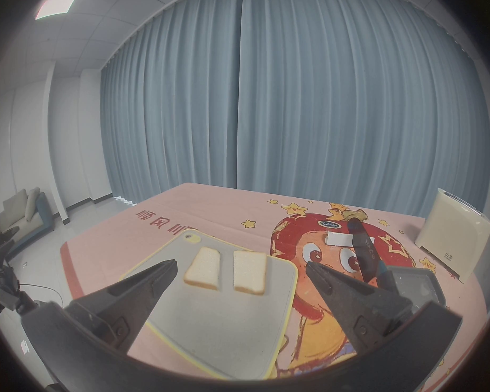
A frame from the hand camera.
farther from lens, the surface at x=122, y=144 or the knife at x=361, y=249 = the surface at x=122, y=144
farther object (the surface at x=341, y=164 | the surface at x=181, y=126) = the surface at x=181, y=126
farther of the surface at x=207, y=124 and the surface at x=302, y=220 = the surface at x=207, y=124
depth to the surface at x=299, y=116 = 79.3cm
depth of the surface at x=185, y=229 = 31.9cm
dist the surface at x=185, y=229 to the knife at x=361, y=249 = 38.4cm
